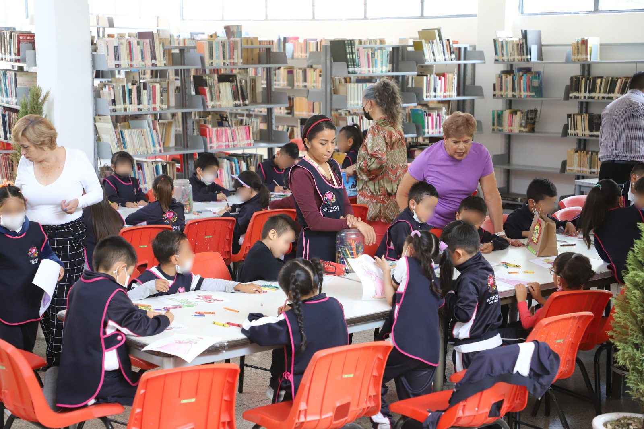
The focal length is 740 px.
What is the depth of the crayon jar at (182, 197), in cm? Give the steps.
Edge pixels: (183, 179), (185, 213)
Actual span ≈ 25.8 cm
Span in the image = √((185 − 183)² + (213 − 179)²) = 34 px
Distance = focal length × actual span ÷ span in the image = 740 × 25.8 ÷ 34 = 561.5 cm
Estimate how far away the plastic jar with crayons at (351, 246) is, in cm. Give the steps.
Edge pixels: (350, 228), (350, 269)
Actual span ≈ 19.5 cm
Span in the image = 269 − 228 = 41 px
Distance = focal length × actual span ÷ span in the image = 740 × 19.5 ÷ 41 = 352.0 cm
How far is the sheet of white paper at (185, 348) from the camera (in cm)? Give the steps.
Edge pixels: (142, 350), (220, 338)
Actual span ≈ 26.8 cm
Span in the image = √((220 − 142)² + (350 − 338)²) = 79 px
Distance = focal length × actual span ÷ span in the image = 740 × 26.8 ÷ 79 = 251.0 cm
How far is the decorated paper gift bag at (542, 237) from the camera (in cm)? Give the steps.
Edge pixels: (536, 213), (537, 256)
Actual span ≈ 23.1 cm
Span in the image = √((537 − 536)² + (256 − 213)²) = 43 px
Distance = focal length × actual span ÷ span in the image = 740 × 23.1 ÷ 43 = 397.5 cm
